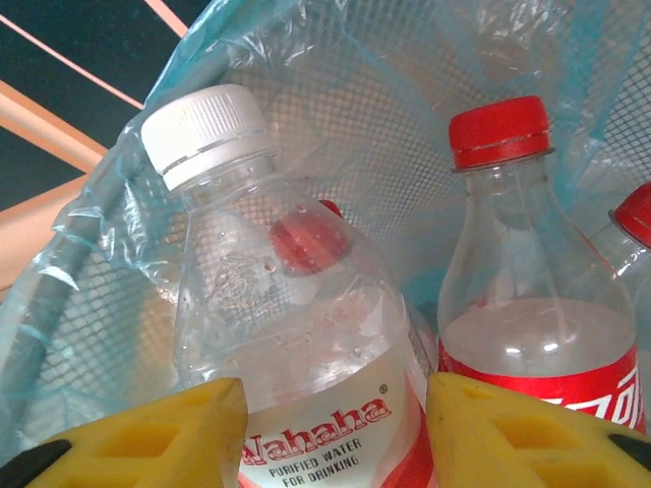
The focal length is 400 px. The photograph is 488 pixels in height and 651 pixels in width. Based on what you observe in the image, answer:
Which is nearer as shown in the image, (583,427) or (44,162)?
(583,427)

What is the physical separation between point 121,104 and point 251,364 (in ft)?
1.033

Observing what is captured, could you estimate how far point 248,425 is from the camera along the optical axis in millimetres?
91

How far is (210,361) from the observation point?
9.3 centimetres

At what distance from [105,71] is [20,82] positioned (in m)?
0.061

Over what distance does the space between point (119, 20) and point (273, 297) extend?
268mm

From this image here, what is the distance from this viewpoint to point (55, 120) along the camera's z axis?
32.9cm

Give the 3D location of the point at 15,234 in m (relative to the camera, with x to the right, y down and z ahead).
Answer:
(-0.366, -0.016, 0.470)

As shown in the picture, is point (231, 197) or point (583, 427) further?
point (231, 197)

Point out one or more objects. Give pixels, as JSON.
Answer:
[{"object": "clear water bottle", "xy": [294, 305]}, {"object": "red-capped bottle", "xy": [529, 305]}]

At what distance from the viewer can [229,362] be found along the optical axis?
91 millimetres

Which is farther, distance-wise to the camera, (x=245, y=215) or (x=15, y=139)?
(x=15, y=139)

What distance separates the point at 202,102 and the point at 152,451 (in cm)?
7.8

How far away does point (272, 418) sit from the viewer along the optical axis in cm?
8.8

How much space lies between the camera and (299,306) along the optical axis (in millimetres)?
92

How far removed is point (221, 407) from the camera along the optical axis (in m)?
0.077

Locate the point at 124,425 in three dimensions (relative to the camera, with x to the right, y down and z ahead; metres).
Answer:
(-0.035, 0.031, 0.070)

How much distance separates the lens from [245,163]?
0.330 ft
